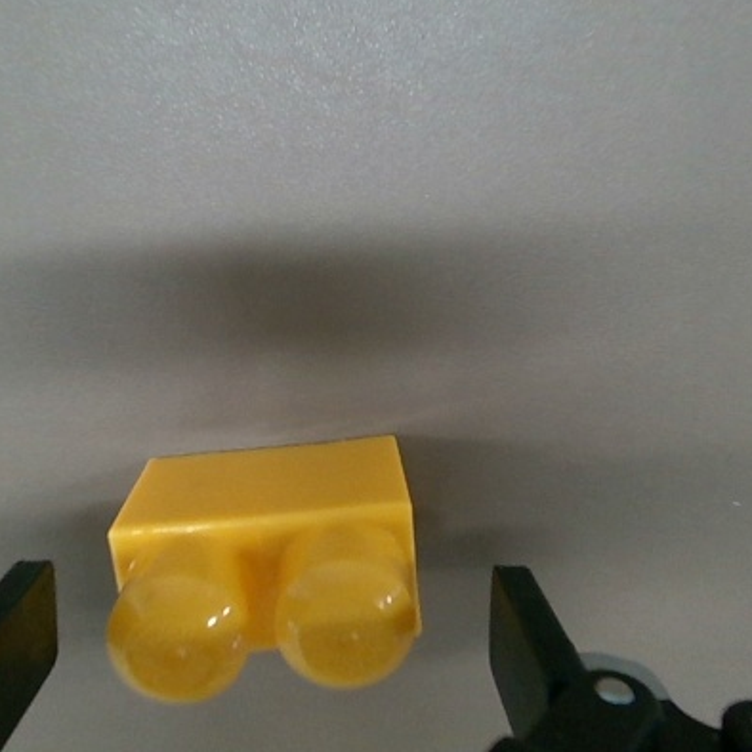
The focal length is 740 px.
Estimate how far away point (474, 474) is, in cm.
18.7
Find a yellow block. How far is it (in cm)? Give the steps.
Position in the image: (281, 546)
Edges: (120, 582), (414, 557)
Apparent size = sqrt((414 - 120)^2 + (582 - 557)^2) = 295 px
Physical size ≈ 5.8 cm
Distance = focal length * physical size / apparent size = 740 * 5.8 / 295 = 14.5 cm
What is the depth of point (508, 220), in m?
0.175
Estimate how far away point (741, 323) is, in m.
0.181
